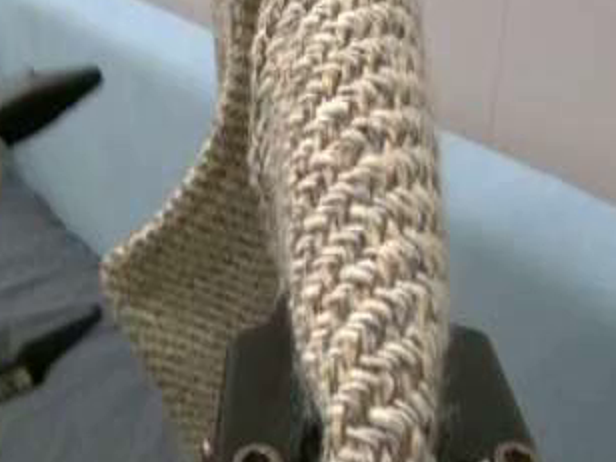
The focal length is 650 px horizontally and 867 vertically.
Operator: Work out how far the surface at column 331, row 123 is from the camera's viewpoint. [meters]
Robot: 0.122m or so.
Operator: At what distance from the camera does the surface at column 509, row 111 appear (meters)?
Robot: I'd estimate 0.765m.
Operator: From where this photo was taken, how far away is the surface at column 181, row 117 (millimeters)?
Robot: Its depth is about 1029mm.
